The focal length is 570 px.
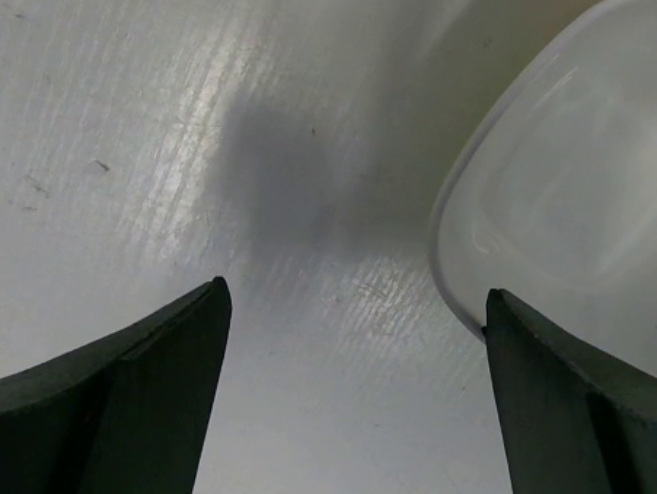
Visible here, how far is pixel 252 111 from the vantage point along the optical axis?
0.569 feet

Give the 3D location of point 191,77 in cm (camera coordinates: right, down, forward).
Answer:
(-4.0, -5.0, 17.0)

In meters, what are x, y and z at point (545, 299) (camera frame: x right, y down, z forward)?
(0.075, 0.018, 0.192)

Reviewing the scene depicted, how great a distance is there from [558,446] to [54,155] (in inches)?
6.33

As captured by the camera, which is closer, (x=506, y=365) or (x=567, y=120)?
(x=506, y=365)

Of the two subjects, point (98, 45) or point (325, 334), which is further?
point (325, 334)

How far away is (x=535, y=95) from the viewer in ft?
0.550

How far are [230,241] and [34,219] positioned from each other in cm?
6.1

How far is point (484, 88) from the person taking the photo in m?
0.170

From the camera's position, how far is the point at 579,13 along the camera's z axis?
0.162m

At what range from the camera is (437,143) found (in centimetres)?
17.6

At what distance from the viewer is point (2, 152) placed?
17.8 cm

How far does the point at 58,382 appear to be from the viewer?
0.285 feet

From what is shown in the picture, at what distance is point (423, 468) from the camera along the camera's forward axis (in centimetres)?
21.6

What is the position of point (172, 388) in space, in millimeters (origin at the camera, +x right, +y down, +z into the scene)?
(-30, 27, 114)

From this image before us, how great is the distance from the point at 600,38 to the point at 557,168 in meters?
0.042

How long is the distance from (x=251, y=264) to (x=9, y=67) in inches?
3.55

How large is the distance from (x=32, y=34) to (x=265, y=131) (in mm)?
70

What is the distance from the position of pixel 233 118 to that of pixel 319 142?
2.7 centimetres

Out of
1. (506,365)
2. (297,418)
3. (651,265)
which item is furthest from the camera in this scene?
(297,418)

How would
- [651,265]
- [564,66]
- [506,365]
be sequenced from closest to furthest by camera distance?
[506,365] → [564,66] → [651,265]

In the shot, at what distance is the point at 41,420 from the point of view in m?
0.072

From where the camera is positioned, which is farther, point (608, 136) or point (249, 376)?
point (249, 376)
